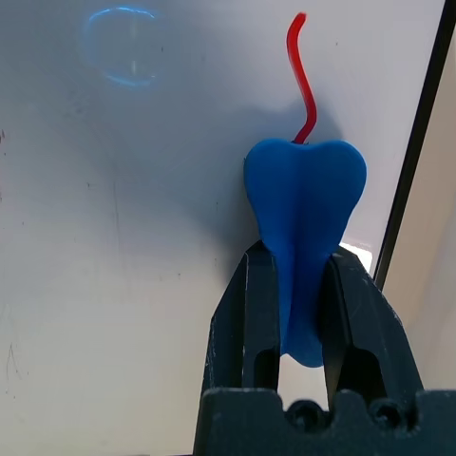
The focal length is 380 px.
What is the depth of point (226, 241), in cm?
13.4
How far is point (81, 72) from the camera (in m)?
0.103
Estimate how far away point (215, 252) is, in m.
0.134
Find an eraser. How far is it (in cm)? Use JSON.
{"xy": [305, 199], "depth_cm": 10.6}
